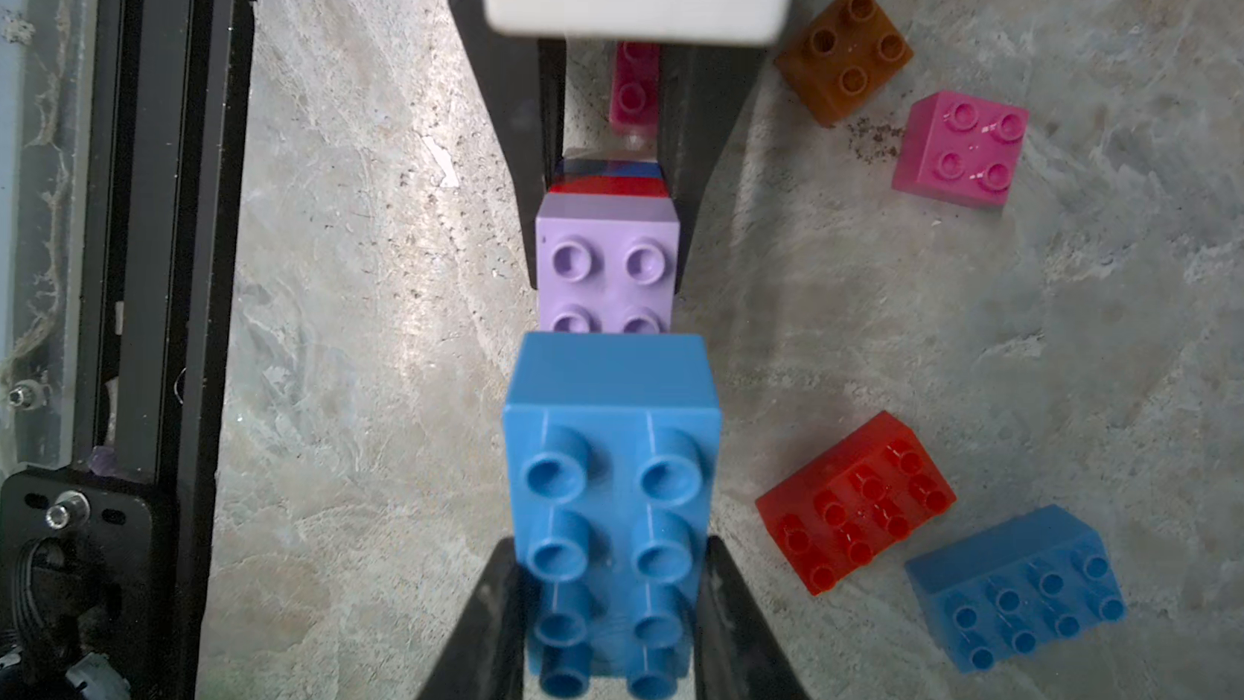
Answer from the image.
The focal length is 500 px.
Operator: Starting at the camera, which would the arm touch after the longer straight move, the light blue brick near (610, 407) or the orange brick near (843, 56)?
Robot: The orange brick
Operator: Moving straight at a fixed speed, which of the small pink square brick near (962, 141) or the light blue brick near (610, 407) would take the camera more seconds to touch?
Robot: The small pink square brick
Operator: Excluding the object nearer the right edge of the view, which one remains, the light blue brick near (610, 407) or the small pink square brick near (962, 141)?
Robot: The light blue brick
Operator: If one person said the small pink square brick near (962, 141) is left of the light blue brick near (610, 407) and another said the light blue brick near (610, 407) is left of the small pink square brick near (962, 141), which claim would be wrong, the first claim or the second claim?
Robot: The first claim
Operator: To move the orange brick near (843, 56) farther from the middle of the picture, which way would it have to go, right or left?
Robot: Right
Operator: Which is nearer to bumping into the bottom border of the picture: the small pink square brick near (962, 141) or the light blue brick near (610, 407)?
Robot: The light blue brick
